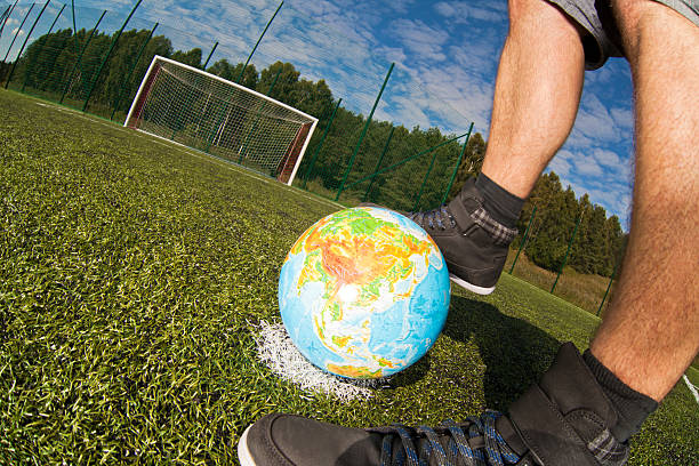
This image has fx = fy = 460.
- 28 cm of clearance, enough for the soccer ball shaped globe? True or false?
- true
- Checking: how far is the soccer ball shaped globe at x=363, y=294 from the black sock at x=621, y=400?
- ~29.7 cm
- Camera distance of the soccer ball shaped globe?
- ~56.4 cm
